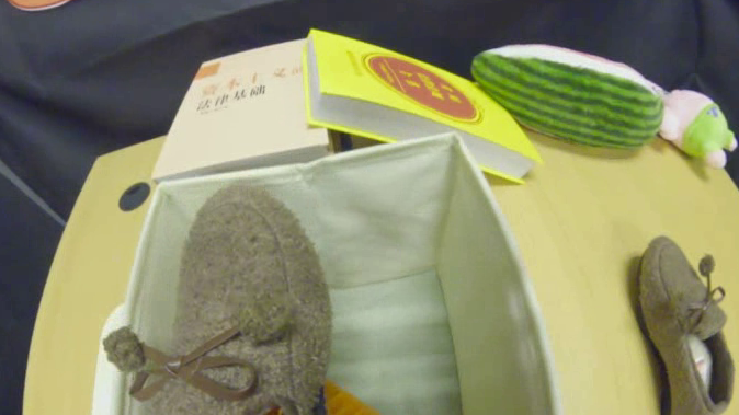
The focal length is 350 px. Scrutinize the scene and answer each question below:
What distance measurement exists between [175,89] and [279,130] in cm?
37.8

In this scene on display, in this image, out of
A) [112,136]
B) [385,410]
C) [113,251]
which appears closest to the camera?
[385,410]

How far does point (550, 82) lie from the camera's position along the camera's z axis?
0.359 meters

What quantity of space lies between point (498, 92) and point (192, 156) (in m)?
0.381

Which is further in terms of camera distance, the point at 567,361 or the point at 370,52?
the point at 370,52

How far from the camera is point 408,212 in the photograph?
0.247 m

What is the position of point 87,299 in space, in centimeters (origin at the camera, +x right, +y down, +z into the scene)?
(-32.0, 11.5, 29.6)

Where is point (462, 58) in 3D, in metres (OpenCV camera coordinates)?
(0.185, -0.320, 0.589)

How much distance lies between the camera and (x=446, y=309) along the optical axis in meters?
0.285

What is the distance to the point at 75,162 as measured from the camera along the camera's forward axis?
55.1 centimetres

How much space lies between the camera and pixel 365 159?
0.670 ft

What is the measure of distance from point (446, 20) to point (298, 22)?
25.2cm

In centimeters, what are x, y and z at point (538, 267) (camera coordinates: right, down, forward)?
(17.0, 6.2, 31.6)

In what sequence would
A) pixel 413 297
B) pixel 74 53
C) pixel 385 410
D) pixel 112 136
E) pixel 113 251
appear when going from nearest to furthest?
pixel 385 410 < pixel 413 297 < pixel 113 251 < pixel 74 53 < pixel 112 136

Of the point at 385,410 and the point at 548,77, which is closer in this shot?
the point at 385,410

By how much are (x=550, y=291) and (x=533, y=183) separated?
0.159 metres

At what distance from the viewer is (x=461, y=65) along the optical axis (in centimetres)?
60.0

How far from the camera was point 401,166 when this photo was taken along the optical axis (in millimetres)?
213

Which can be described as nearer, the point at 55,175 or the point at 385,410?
the point at 385,410

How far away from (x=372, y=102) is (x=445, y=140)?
3.84 inches

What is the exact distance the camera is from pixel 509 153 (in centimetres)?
35.3

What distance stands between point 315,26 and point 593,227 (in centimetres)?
51.1

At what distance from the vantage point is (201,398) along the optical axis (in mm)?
88
